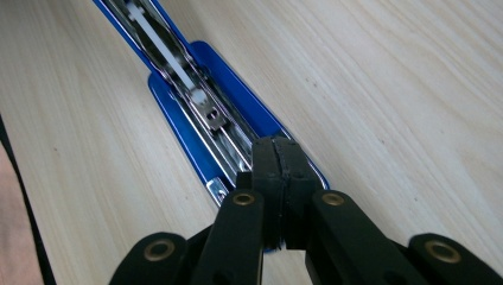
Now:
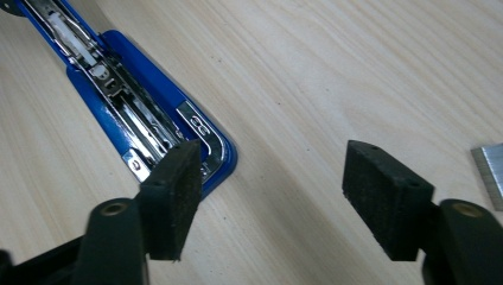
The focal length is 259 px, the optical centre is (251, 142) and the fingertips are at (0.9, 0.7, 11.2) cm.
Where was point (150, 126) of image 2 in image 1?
[244, 156]
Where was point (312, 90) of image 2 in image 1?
[423, 131]
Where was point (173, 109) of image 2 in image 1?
[268, 138]
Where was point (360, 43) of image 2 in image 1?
[485, 80]
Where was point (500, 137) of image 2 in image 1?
out of view
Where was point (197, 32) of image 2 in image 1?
[290, 50]
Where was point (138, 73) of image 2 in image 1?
[227, 92]
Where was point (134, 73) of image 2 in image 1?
[225, 92]
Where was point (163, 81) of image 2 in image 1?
[254, 103]
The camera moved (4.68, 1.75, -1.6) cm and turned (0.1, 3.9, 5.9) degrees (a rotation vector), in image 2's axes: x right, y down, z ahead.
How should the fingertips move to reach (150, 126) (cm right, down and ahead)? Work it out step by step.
Match in image 1: (244, 156)
Lens distortion: small
Without the rotation = (244, 156) rotated by (-0.1, -3.9, -5.9) degrees = (228, 158)
Disparity in x = 228 − 150 = 78 px
Pixels from centre = 228 − 251 = -23 px
Depth = (focal length × move right − pixels from centre × move ahead) ÷ disparity = (259 × 4.68 − (-23) × (-1.6)) ÷ 78 = (1212.12 − 36.8) ÷ 78 = 1175.32 ÷ 78 = 15.1 cm
Right of the camera = (x − centre x) × depth ÷ focal length = (150 − 251) × 15.1 ÷ 259 = -5.9 cm
Down from the camera = (y − centre y) × depth ÷ focal length = (126 − 142) × 15.1 ÷ 259 = -0.9 cm
From the fingertips = (right, down, depth) − fingertips = (-5.9, -0.9, 15.1) − (0.9, 0.7, 11.2) = (-6.8, -1.6, 3.9) cm
Between the fingers? no
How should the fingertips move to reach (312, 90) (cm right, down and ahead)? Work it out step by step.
Match in image 1: (423, 131)
Lens distortion: small
Without the rotation = (423, 131) rotated by (-0.1, -3.9, -5.9) degrees = (397, 116)
Disparity in x = 397 − 312 = 85 px
Pixels from centre = 397 − 251 = 146 px
Depth = (focal length × move right − pixels from centre × move ahead) ÷ disparity = (259 × 4.68 − 146 × (-1.6)) ÷ 85 = (1212.12 − (-233.6)) ÷ 85 = 1445.72 ÷ 85 = 17.0 cm
Right of the camera = (x − centre x) × depth ÷ focal length = (312 − 251) × 17.0 ÷ 259 = 4.0 cm
Down from the camera = (y − centre y) × depth ÷ focal length = (90 − 142) × 17.0 ÷ 259 = -3.4 cm
From the fingertips = (right, down, depth) − fingertips = (4.0, -3.4, 17.0) − (0.9, 0.7, 11.2) = (3.1, -4.1, 5.8) cm
Between the fingers? no
